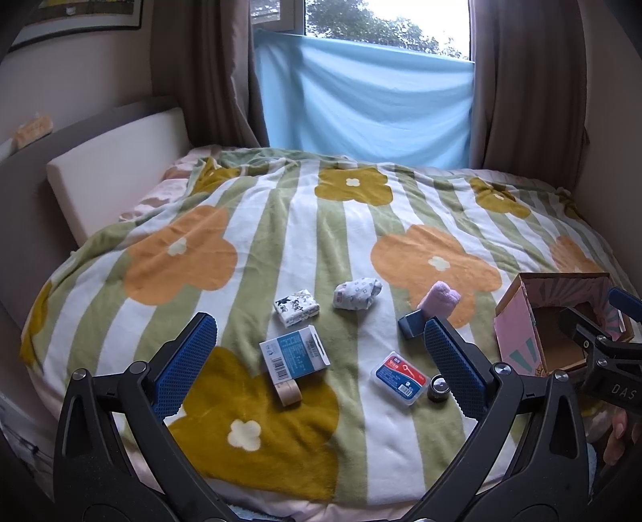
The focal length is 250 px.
- Depth-wise, how much farther is pixel column 355, row 146 than the black cap near column 438, row 388? Reply in plain English.
- 89.0 cm behind.
- If you measured from the camera, would the blue cloth near column 361, row 108 or the open cardboard box near column 517, row 317 be closer? Reply in plain English.
- The nearer one is the open cardboard box.
- Depth check: which is nearer the camera, the tape roll near column 288, row 393 or the tissue pack near column 297, row 307? Reply in plain English.
- Should be the tape roll.
